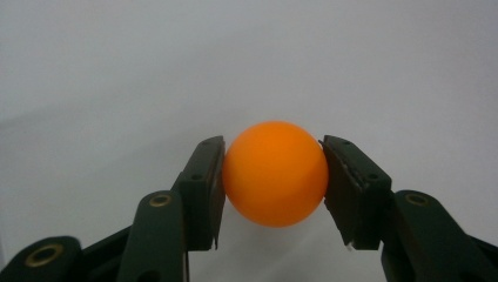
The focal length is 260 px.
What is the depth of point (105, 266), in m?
0.06
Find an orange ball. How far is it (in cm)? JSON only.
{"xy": [275, 168], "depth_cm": 7.6}
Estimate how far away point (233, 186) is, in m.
0.09
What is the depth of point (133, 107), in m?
0.16
